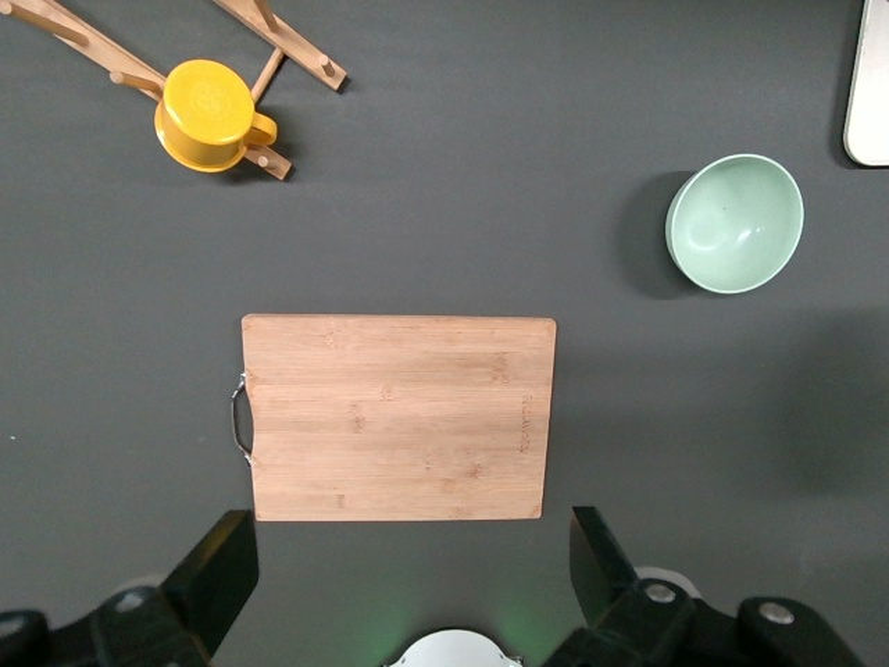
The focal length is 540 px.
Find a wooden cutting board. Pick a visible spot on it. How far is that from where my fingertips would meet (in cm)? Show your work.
Where the fingertips would meet: pixel (415, 543), depth ≈ 16.4 cm
Wooden cutting board: pixel (391, 417), depth ≈ 59.6 cm
Forward = object depth − fingertip depth = 59.6 − 16.4 = 43.2 cm
Right of the fingertips ≈ -5.3 cm
Down from the fingertips ≈ 2.4 cm
Total distance = √(forward² + right² + down²) = √(43.2² + (-5.3)² + 2.4²) = 43.6 cm
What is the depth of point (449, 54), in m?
0.522
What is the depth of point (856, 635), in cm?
72.2
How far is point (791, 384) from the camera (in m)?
0.628
